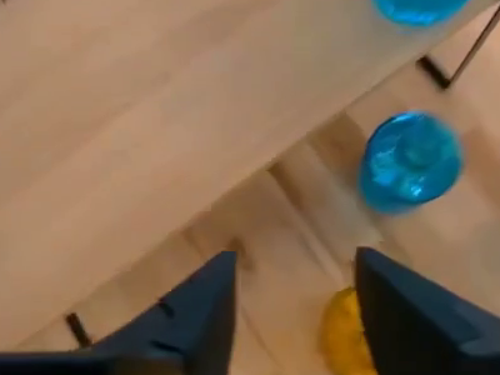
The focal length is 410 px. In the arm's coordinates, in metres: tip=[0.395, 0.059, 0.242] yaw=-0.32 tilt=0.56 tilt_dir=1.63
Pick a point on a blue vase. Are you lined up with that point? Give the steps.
Blue vase: at (410, 169)
Where the gripper would land: (338, 262)
Gap right in the image ≈ 0.051 m
Gap up in the image ≈ 0.059 m
Image right, in the arm's axes = (cos(yaw), sin(yaw)) = (cos(-0.32), sin(-0.32)) = (0.949, -0.315)
Image up, in the arm's axes = (-sin(yaw), cos(yaw)) = (0.315, 0.949)
Move = gap right · image right + gap up · image up = 0.051 · (0.949, -0.315) + 0.059 · (0.315, 0.949) = (0.067, 0.040) m
Target = tip + move = (0.395, 0.059) + (0.067, 0.040) = (0.462, 0.099) m
Length of the move = √(0.067² + 0.040²) = 0.078 m
Lined up (within 0.02 m)? 0.078 ≥ 0.02, so no
